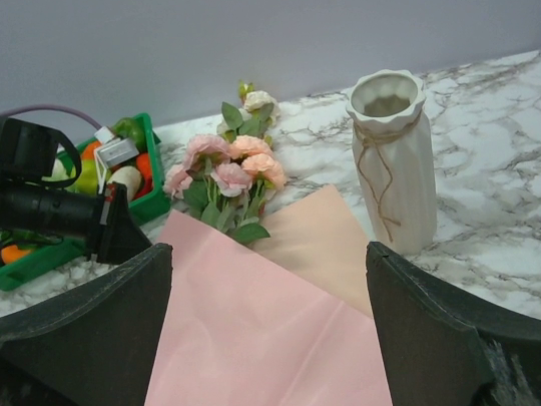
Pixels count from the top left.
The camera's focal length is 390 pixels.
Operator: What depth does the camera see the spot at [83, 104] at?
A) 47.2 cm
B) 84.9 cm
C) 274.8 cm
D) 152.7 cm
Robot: B)
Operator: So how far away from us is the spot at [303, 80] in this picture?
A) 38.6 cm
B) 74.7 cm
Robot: B)
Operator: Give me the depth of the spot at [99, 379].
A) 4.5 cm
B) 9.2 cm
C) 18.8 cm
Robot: B)
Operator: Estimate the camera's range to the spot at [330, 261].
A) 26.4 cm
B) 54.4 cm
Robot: B)
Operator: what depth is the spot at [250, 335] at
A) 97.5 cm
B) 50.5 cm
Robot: B)
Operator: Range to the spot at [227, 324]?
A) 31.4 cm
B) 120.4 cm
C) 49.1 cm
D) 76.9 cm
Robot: C)
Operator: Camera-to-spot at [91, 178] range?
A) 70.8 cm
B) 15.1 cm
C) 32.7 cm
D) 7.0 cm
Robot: A)
